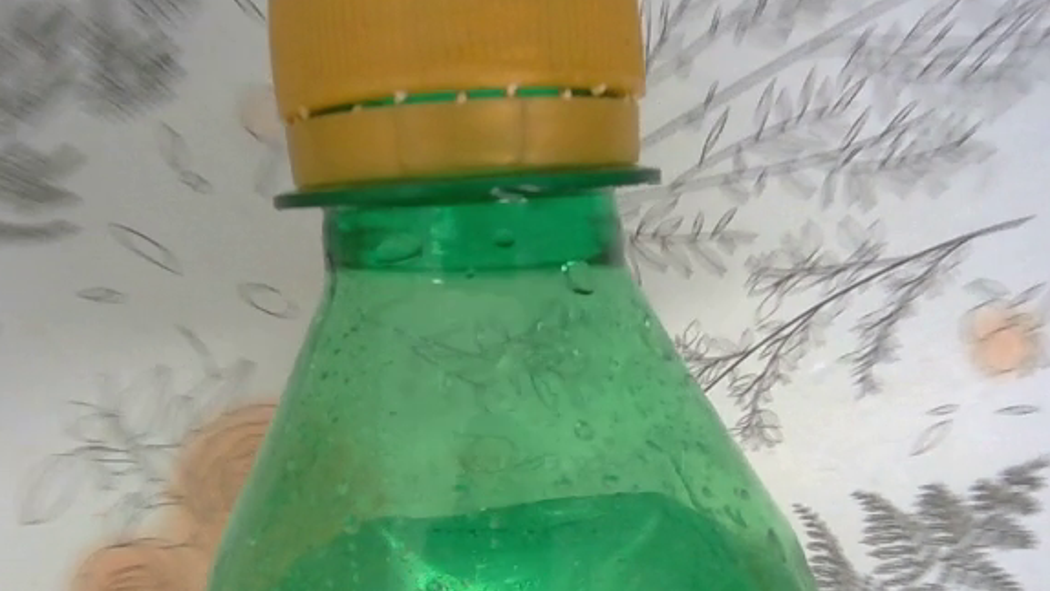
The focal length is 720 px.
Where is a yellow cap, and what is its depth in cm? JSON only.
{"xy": [456, 68], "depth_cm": 6.3}
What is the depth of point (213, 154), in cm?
13.2
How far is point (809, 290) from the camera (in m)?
0.140
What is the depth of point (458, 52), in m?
0.063
